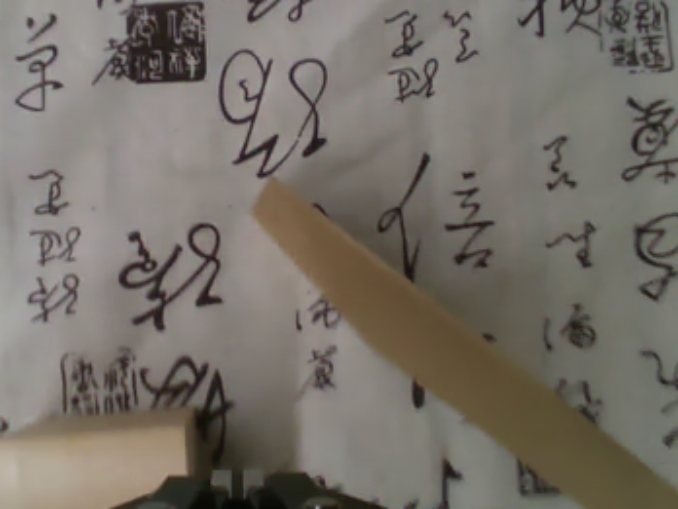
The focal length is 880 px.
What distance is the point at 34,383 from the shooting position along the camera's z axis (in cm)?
31.0

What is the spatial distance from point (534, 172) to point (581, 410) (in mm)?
89

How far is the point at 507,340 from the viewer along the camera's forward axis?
33.4 cm

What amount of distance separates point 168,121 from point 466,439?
0.527 feet

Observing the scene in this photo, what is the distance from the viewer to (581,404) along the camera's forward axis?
0.335 meters

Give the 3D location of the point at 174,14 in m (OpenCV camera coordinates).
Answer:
(-0.062, -0.091, 0.328)

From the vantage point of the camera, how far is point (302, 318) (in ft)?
1.069

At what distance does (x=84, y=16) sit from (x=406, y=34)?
4.81 inches

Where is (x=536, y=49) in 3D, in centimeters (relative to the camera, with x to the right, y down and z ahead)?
(7.5, -7.8, 34.4)

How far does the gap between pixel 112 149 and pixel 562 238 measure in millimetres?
171

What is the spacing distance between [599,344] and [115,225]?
18.4 cm

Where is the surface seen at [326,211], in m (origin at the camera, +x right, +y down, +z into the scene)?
(-0.005, -0.016, 0.332)

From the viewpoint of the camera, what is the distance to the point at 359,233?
33.3cm

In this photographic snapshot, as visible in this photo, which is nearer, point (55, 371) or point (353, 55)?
point (55, 371)

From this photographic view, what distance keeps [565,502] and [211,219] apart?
165mm

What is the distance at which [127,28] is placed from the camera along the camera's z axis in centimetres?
32.5

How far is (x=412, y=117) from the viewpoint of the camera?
0.337 meters

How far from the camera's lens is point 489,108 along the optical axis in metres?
0.341

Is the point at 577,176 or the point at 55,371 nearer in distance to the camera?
the point at 55,371

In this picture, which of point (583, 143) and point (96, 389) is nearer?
point (96, 389)

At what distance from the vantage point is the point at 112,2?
0.325 meters
